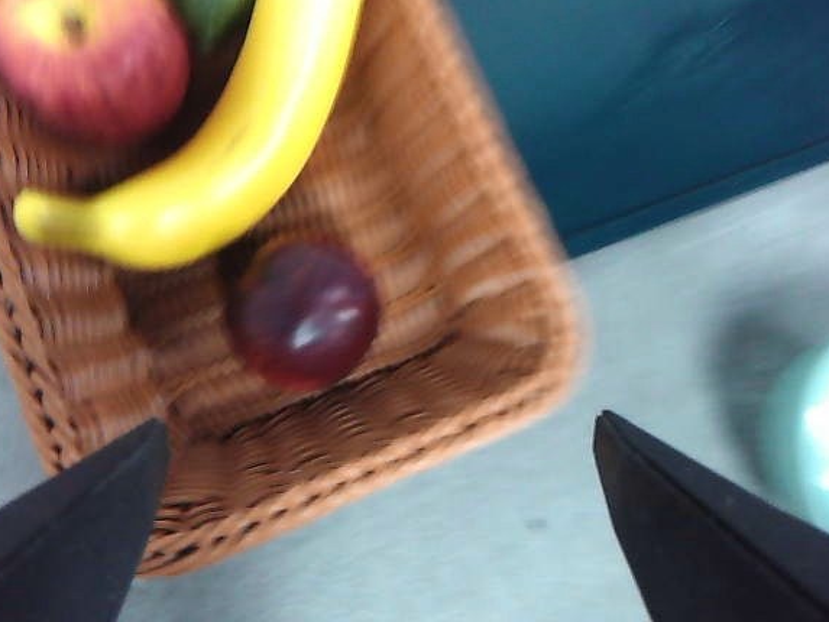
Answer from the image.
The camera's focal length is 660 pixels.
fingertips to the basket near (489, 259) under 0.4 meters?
yes
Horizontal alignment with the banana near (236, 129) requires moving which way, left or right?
left
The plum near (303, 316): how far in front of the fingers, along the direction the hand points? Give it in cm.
10.4 centimeters
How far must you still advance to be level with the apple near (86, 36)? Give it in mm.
143 millimeters
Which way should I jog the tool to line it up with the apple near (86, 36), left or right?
left
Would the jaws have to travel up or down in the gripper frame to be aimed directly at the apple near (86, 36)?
up
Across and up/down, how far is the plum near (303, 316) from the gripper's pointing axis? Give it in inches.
left 1.1 inches, down 0.9 inches
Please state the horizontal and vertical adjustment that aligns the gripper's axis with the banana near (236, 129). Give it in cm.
left 5.9 centimeters, up 3.4 centimeters
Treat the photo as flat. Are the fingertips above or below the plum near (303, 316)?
below
